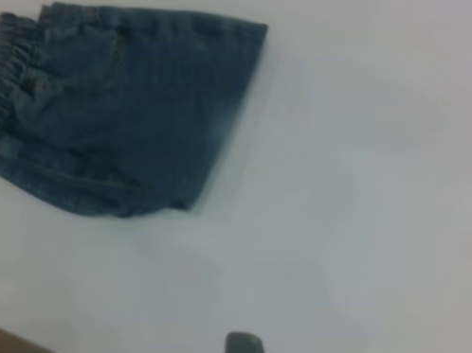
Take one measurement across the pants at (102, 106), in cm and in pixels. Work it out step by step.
Physical size ≈ 21.8 cm
Edges: (95, 215), (109, 7)
Apparent size = √((109 - 95)² + (215 - 7)²) = 208 px
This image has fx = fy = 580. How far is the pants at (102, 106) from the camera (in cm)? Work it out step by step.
Depth = focal length · physical size / apparent size = 580 · 21.8 / 208 = 60.8 cm
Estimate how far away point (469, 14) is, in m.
0.551
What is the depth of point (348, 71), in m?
0.557
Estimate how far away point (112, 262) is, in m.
0.549
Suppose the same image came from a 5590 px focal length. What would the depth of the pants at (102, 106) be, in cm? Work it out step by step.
Depth = focal length · physical size / apparent size = 5590 · 21.8 / 208 = 585.9 cm
